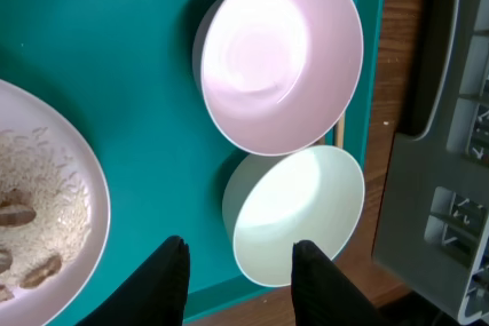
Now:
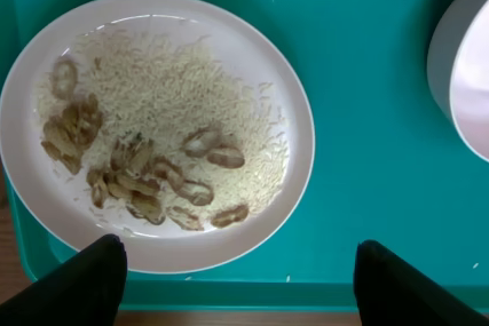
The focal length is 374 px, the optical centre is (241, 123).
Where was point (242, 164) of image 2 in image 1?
[33, 217]
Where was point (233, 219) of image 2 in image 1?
[46, 273]
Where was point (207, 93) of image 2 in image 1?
out of view
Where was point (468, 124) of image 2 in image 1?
[240, 122]
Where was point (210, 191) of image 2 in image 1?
[7, 255]
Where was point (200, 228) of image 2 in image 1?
[10, 296]
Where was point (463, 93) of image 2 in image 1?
[234, 97]
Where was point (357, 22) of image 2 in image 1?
[120, 52]
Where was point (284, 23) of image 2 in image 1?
[42, 65]
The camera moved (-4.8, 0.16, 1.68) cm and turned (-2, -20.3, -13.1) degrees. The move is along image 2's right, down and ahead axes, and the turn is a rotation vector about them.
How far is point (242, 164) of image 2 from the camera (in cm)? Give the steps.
Same point in image 1: (33, 217)
Lens distortion: small
Without the rotation = (33, 217) rotated by (2, 20.3, 13.1) degrees = (171, 163)
Parallax in x = 171 − 242 = -71 px
Pixels from centre = 171 − 241 = -70 px
Depth = (focal length × move right − pixels from centre × move ahead) ÷ parallax = (374 × (-4.8) − (-70) × 1.68) ÷ (-71) = (-1795.2 − (-117.6)) ÷ (-71) = -1677.6 ÷ (-71) = 23.6 cm
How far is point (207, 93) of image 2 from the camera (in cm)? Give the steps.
Same point in image 1: out of view, so can't triangulate
Depth ≈ 22.1 cm
